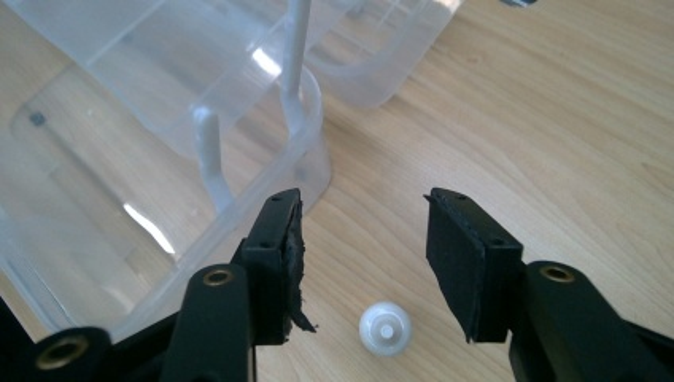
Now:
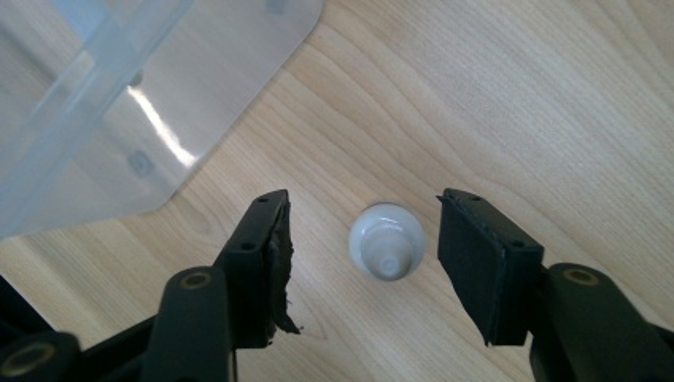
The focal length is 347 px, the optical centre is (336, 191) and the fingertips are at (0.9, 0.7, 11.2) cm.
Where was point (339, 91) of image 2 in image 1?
[344, 228]
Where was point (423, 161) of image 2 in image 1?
[406, 274]
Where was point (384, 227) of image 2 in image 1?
[382, 313]
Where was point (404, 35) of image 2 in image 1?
[385, 192]
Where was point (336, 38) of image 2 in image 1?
[340, 195]
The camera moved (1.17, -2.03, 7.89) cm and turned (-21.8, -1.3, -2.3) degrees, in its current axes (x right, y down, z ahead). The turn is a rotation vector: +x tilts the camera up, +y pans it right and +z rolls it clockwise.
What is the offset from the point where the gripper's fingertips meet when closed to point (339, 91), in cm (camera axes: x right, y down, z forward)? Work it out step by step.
In image 1: (344, 228)
Lens distortion: small
With the camera's turn undone = (344, 228) rotated by (21.8, 1.3, 2.3) degrees = (354, 94)
Shift in x = 354 - 339 = 15 px
Pixels from centre = 354 - 336 = 18 px
Depth = (focal length × move right - pixels from centre × move ahead) / shift = (347 × 1.17 - 18 × 7.89) / 15 = (405.99 - 142.02) / 15 = 263.97 / 15 = 17.6 cm
Right of the camera = (x - centre x) × depth / focal length = (339 - 336) × 17.6 / 347 = 0.2 cm
Down from the camera = (y - centre y) × depth / focal length = (91 - 191) × 17.6 / 347 = -5.1 cm
Offset = (right, down, depth) - fingertips = (0.2, -5.1, 17.6) - (0.9, 0.7, 11.2) = (-0.7, -5.8, 6.4) cm
Is that point where the fingertips would close? no
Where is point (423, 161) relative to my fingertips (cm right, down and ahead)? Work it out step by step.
In image 1: (406, 274)
Lens distortion: small
With the camera's turn undone = (406, 274) rotated by (21.8, 1.3, 2.3) degrees = (412, 143)
Shift in y = 143 - 161 = -18 px
Pixels from centre = 143 - 191 = -48 px
Depth = (focal length × move down - pixels from centre × move ahead) / shift = (347 × (-2.03) - (-48) × 7.89) / (-18) = (-704.41 - (-378.72)) / (-18) = -325.69 / (-18) = 18.1 cm
Right of the camera = (x - centre x) × depth / focal length = (423 - 336) × 18.1 / 347 = 4.5 cm
Down from the camera = (y - centre y) × depth / focal length = (161 - 191) × 18.1 / 347 = -1.6 cm
Offset = (right, down, depth) - fingertips = (4.5, -1.6, 18.1) - (0.9, 0.7, 11.2) = (3.6, -2.3, 6.9) cm
Is that point where the fingertips would close? no
